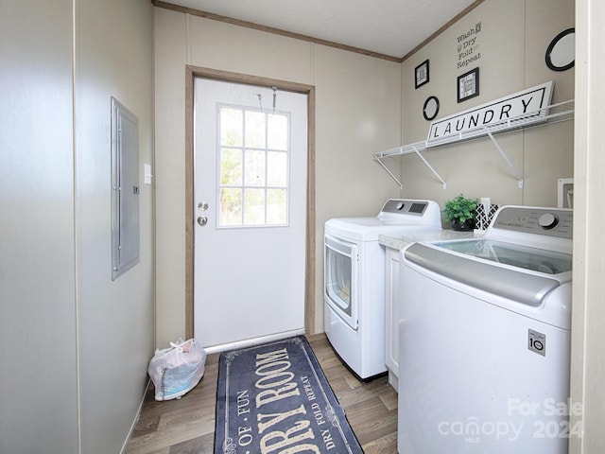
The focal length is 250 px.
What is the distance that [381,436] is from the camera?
48.8 inches

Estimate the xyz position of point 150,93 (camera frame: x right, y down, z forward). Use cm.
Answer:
(-98, -87, 162)

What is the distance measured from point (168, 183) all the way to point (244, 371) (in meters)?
1.39

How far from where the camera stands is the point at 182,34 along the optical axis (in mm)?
1745

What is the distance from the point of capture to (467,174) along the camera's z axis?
1.73 meters

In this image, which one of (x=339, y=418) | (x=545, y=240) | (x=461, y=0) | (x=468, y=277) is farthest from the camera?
(x=461, y=0)

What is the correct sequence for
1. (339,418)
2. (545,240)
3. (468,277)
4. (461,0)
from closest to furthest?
(468,277)
(545,240)
(339,418)
(461,0)

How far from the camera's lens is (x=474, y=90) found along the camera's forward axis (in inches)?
65.2

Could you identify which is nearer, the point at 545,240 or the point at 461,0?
the point at 545,240

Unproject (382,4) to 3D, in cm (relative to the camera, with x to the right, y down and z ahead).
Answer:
(53, -148, 167)

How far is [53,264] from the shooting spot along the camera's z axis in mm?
679

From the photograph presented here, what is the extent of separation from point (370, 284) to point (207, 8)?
2.15 metres

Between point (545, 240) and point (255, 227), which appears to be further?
point (255, 227)

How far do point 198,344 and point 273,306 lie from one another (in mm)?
611

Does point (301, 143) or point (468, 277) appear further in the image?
point (301, 143)

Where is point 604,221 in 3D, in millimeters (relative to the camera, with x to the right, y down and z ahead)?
(570, -10, 473)

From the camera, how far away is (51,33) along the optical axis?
2.23ft

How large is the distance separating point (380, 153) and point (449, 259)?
5.07 feet

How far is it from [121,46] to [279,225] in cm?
139

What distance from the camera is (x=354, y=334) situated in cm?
161

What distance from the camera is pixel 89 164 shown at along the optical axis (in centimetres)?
87

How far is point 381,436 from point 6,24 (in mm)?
1920

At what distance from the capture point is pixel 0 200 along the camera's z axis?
1.71 ft
